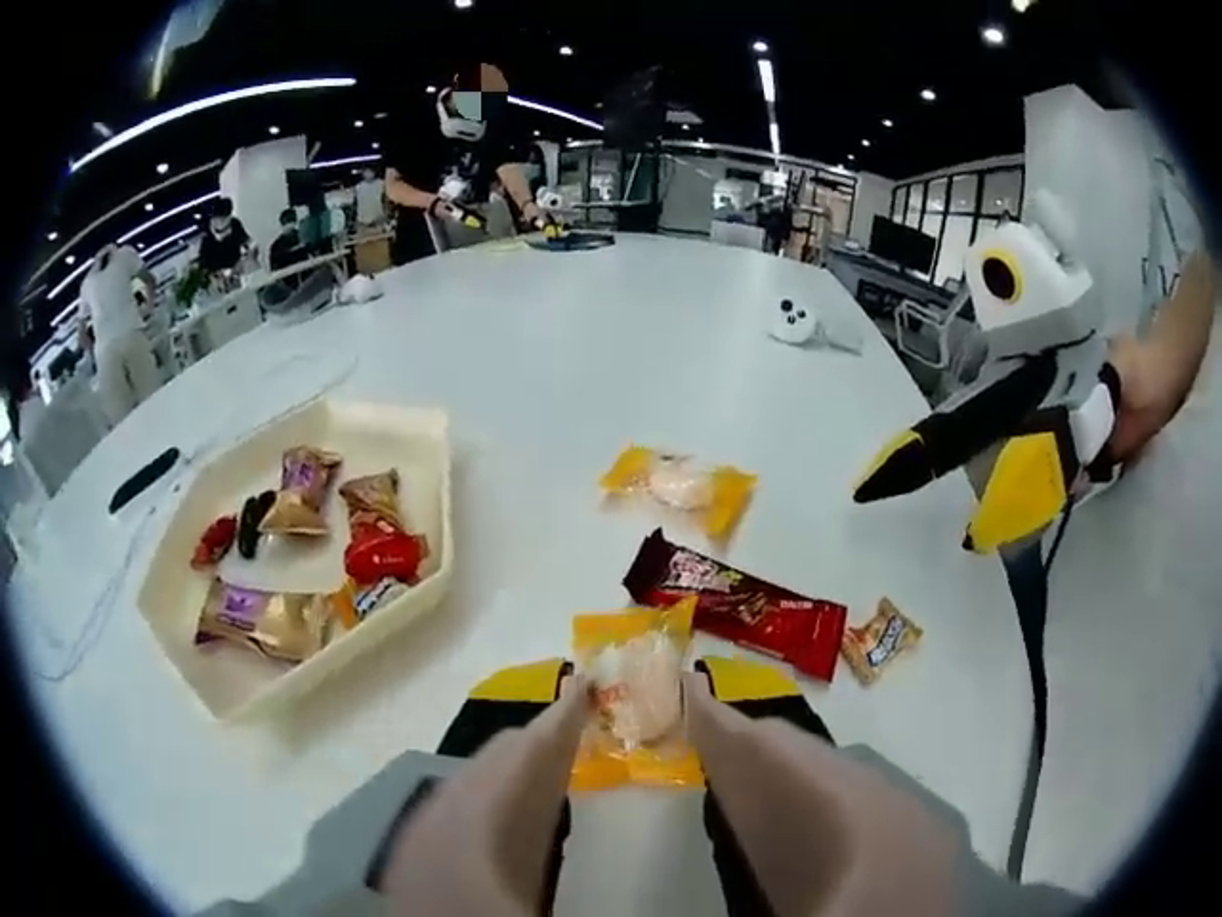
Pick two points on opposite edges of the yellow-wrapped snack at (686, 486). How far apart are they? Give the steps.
Real span: about 7.3 cm
Edges: (617, 456), (743, 511)
Span in pixels = sqrt((743 - 617)^2 + (511 - 456)^2) = 137 px
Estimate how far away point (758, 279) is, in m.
0.775
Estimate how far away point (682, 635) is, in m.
0.130
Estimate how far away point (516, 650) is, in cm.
13.8
